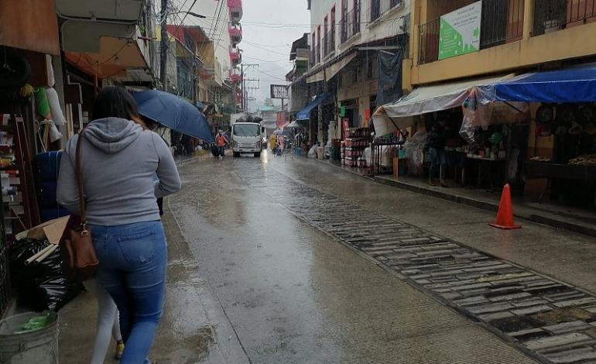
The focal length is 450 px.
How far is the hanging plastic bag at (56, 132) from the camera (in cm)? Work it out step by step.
Edge pixels: (52, 121), (54, 141)
Actual size ≈ 31.7 cm
Size in pixels = √((54 - 52)² + (141 - 121)²) = 20 px
Distance from the camera = focal length × actual size / size in pixels = 450 × 31.7 / 20 = 713.2 cm
